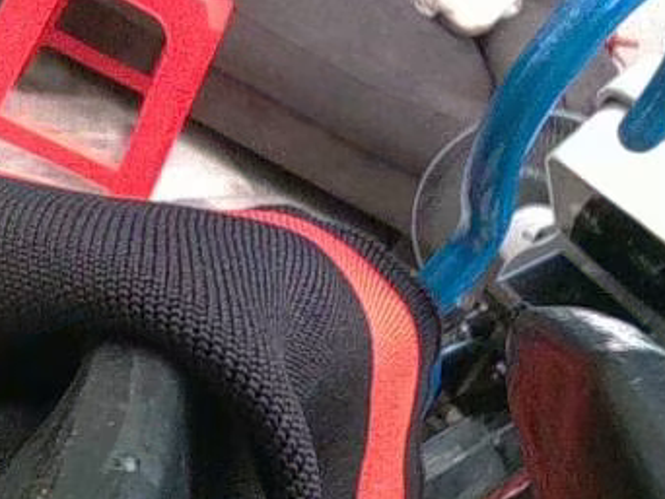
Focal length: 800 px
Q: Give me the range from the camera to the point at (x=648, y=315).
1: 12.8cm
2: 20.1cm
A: 2
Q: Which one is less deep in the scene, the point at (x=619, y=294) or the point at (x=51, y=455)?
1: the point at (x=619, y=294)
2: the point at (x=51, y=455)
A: 2
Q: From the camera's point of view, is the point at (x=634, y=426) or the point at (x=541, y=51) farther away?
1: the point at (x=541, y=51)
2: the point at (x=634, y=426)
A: 1
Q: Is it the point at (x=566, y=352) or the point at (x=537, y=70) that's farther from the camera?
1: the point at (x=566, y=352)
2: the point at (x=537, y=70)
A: 2
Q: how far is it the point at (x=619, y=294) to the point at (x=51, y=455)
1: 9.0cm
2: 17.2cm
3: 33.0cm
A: 2
